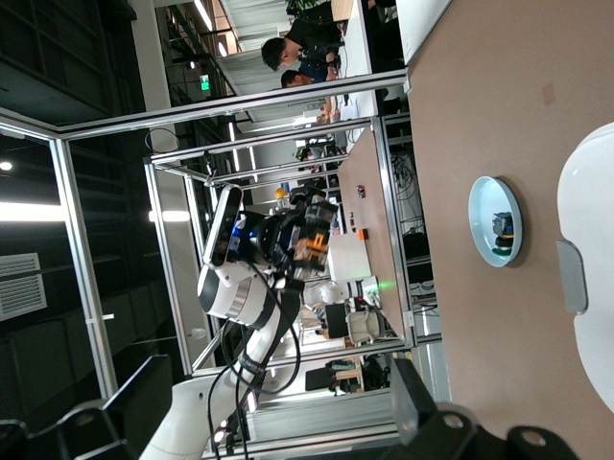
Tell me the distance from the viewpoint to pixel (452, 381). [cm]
122.9 cm
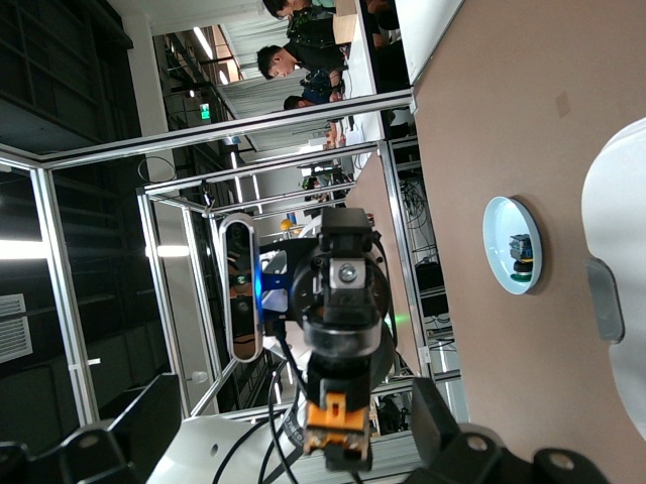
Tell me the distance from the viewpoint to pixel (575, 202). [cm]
54.0 cm
